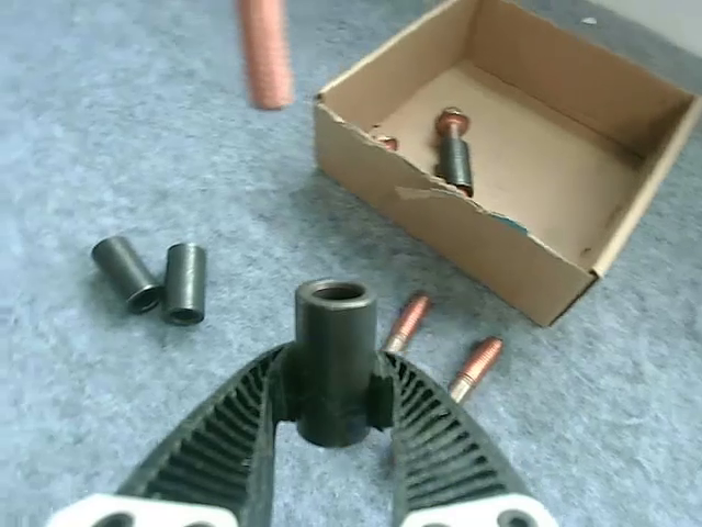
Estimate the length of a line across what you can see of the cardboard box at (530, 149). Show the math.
Physical size ≈ 15.5 cm
Edge pixels: (381, 46), (636, 223)
Size in the image = sqrt((636 - 381)^2 + (223 - 46)^2) = 310 px
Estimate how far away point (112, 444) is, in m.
0.20
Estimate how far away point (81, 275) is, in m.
0.23
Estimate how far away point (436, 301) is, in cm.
24.7
